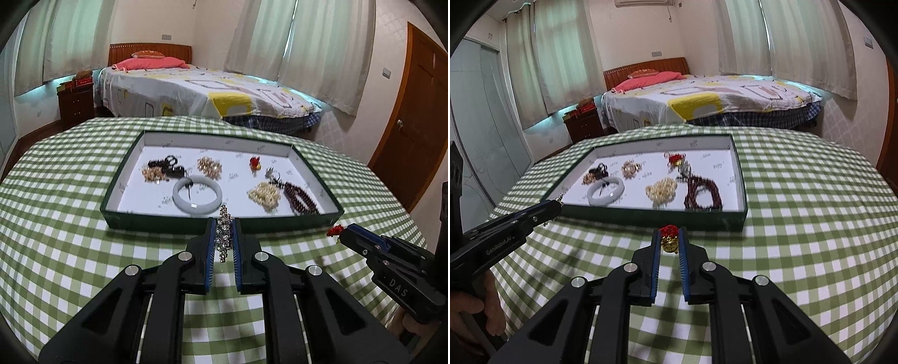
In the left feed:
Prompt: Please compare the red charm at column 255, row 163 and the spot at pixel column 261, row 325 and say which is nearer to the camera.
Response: the spot at pixel column 261, row 325

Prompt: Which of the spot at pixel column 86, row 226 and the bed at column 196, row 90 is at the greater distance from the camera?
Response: the bed at column 196, row 90

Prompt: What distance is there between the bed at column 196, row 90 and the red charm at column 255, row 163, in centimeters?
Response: 39.8 cm

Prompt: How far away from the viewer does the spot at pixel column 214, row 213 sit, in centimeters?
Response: 22.1 cm

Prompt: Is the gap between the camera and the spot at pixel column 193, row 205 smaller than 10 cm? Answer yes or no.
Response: no

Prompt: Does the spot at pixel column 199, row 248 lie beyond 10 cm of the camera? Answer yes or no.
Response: no

